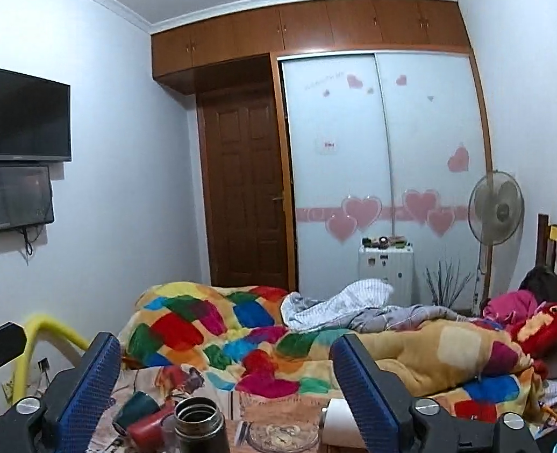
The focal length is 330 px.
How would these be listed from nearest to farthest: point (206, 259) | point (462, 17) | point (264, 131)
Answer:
1. point (462, 17)
2. point (264, 131)
3. point (206, 259)

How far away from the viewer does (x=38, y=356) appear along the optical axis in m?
1.238

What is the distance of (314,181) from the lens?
2383mm

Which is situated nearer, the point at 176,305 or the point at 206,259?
the point at 176,305

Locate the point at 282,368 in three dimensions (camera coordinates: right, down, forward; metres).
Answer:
(0.022, 0.418, 0.930)

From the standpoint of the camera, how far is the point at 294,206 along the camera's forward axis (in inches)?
95.74

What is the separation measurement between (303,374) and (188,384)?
32.7 cm

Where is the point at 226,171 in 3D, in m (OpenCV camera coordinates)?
(-0.490, -0.528, 3.123)

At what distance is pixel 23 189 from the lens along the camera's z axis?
116.5 cm

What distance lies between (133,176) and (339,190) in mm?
1478

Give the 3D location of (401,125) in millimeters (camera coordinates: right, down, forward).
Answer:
(894, -720, 2197)

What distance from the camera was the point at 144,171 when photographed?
93.09 inches

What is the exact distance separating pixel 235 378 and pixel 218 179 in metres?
2.455

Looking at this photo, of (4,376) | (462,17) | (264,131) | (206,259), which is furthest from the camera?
(206,259)

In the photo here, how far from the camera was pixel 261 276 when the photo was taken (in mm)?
3163

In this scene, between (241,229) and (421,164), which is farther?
(241,229)

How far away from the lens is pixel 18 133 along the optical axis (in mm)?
1123

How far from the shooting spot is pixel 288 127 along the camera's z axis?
2.368 m

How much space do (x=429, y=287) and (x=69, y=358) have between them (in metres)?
2.380

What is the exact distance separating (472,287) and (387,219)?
2.753 feet

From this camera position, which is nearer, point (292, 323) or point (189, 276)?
point (292, 323)

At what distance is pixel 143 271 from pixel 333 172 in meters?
1.551

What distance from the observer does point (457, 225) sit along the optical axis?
85.64 inches
